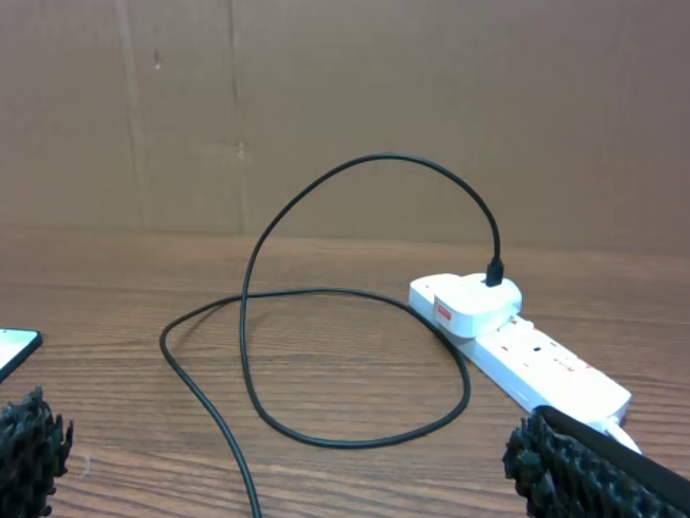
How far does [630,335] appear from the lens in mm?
451

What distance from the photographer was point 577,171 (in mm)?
592

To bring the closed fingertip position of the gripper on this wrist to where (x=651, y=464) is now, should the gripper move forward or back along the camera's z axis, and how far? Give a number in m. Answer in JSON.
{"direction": "back", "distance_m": 0.021}

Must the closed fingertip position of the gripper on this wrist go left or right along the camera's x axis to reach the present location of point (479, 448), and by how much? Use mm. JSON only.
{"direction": "right", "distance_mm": 99}

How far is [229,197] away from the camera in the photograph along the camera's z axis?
0.626m

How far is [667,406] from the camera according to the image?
14.54 inches

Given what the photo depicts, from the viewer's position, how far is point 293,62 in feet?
1.820

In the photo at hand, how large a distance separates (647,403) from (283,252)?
39.5 cm

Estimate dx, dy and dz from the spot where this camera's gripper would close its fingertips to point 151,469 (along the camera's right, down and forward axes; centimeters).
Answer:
(-11.7, 10.3, 19.8)

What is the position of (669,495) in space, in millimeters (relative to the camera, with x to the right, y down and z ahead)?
(42, 31, 65)

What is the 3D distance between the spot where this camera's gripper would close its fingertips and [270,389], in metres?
0.285

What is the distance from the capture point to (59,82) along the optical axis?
0.573 meters

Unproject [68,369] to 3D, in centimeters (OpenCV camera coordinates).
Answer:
(-23.7, 9.4, 37.7)

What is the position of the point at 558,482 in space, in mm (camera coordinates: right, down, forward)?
(39, 41, 89)

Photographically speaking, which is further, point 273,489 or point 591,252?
point 591,252

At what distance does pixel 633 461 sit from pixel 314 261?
50.8cm

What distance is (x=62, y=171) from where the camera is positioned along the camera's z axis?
622 mm

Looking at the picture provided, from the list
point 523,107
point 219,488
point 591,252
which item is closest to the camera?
point 219,488

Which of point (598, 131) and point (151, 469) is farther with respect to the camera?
point (598, 131)

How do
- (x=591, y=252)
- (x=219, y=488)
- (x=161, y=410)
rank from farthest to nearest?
(x=591, y=252), (x=161, y=410), (x=219, y=488)

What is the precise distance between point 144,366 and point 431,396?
23.9 cm

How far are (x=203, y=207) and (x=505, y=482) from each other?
494mm

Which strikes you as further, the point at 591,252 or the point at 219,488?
the point at 591,252

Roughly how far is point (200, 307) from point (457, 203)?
348mm

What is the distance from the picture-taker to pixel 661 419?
0.357 meters

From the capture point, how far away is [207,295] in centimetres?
49.2

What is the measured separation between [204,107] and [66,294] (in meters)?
0.282
